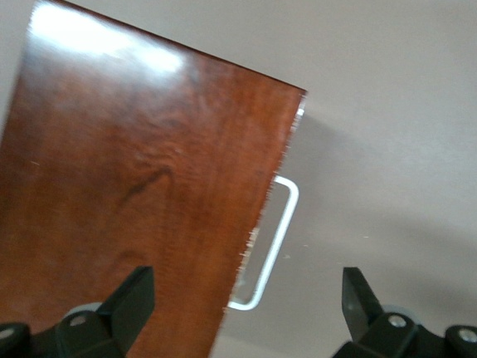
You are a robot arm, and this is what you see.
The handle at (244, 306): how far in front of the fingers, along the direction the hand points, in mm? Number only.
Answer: 362
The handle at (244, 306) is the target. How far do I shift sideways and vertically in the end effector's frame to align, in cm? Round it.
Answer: left by 3, down by 21
